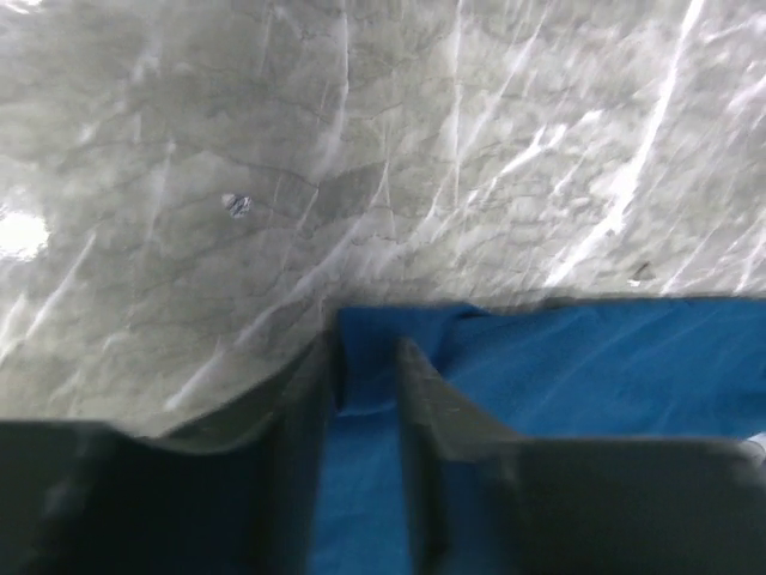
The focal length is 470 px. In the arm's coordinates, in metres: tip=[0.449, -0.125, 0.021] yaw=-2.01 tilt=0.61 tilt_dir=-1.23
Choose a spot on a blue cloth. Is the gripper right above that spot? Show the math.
Blue cloth: at (652, 365)
Where the gripper would land: (355, 337)
Gap right in the picture ≈ 0.159 m
Gap up in the picture ≈ -0.057 m
Picture right, in the arm's axes = (cos(yaw), sin(yaw)) = (cos(-2.01), sin(-2.01)) = (-0.425, -0.905)
Picture up, in the arm's axes = (-sin(yaw), cos(yaw)) = (0.905, -0.425)
Move = gap right · picture right + gap up · picture up = 0.159 · (-0.425, -0.905) + (-0.057) · (0.905, -0.425) = (-0.119, -0.120) m
New position = tip + move = (0.449, -0.125) + (-0.119, -0.120) = (0.330, -0.245) m
Distance to move = √((-0.119)² + (-0.120)²) = 0.169 m
Lined up (within 0.02 m)? 0.169 ≥ 0.02, so no
